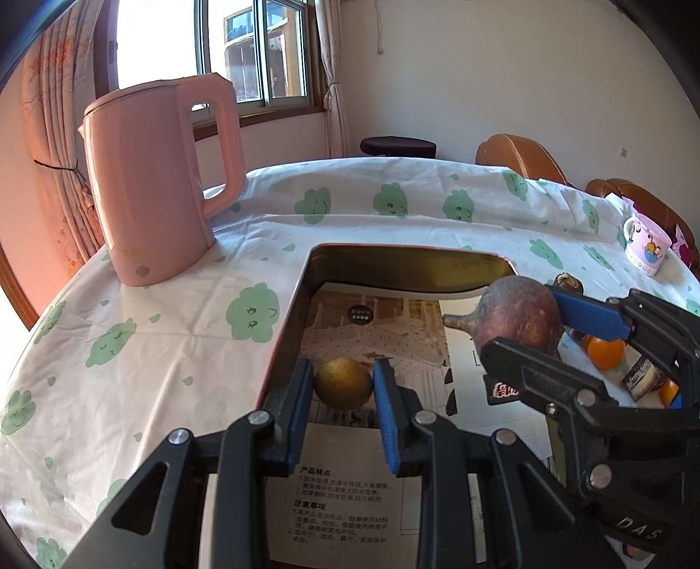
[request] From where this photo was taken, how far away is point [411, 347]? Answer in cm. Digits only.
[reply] 17.3
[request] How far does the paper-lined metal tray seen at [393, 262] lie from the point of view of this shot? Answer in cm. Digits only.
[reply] 19.3
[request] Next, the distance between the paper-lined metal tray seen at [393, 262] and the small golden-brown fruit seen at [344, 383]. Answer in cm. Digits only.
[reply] 10.9
